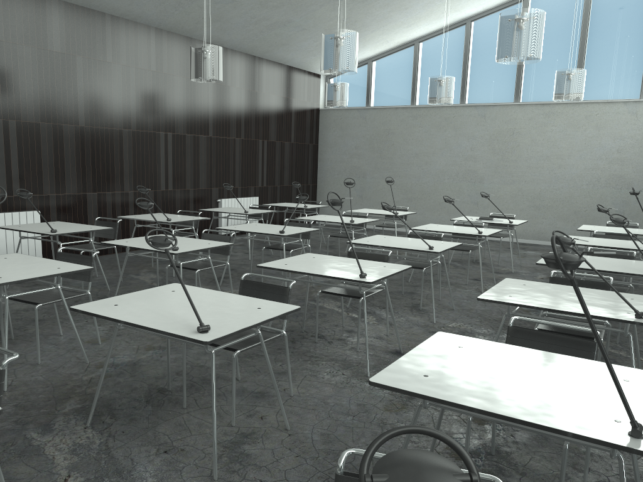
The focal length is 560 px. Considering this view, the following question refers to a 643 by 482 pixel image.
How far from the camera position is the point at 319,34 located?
9.85 metres

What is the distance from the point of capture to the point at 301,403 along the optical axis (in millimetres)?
3232

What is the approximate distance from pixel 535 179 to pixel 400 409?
7977 millimetres

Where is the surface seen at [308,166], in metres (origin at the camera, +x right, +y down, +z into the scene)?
(-0.28, -1.61, 12.08)

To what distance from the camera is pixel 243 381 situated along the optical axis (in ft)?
11.6

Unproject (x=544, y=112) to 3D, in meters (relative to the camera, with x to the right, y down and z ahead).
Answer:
(3.96, -2.29, 9.91)

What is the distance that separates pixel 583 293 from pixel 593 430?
1.91m

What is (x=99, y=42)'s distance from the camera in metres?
7.41

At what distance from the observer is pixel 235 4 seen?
8052mm

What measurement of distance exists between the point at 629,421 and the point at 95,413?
2580 millimetres

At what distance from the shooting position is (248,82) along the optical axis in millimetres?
10086

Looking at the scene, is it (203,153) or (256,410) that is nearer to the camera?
(256,410)

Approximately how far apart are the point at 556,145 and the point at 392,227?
354 cm

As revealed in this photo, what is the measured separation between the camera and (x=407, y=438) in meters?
2.03

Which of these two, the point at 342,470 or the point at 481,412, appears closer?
the point at 342,470

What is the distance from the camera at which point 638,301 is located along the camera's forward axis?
3154 millimetres

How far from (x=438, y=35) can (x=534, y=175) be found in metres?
3.40

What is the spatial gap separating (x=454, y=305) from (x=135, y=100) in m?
5.37

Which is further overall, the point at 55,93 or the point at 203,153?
the point at 203,153

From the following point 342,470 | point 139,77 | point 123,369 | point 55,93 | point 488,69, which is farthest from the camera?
point 488,69

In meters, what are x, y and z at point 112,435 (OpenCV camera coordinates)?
(-1.05, 0.98, 2.81)

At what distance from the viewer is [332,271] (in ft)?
12.4

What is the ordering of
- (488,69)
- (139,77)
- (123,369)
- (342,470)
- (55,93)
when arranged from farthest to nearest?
1. (488,69)
2. (139,77)
3. (55,93)
4. (123,369)
5. (342,470)
